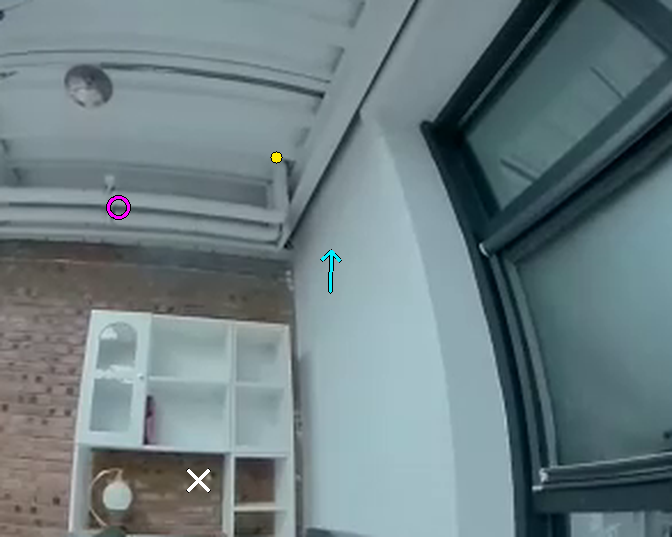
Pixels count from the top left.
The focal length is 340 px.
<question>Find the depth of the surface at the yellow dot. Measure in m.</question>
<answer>2.18m</answer>
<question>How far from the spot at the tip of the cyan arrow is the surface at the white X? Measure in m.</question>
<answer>1.41m</answer>
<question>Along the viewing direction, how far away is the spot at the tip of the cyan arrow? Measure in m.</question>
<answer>1.90m</answer>
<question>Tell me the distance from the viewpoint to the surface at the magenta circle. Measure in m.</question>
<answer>1.76m</answer>
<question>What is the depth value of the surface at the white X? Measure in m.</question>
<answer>1.46m</answer>
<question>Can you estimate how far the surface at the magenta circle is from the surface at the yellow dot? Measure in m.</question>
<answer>0.99m</answer>
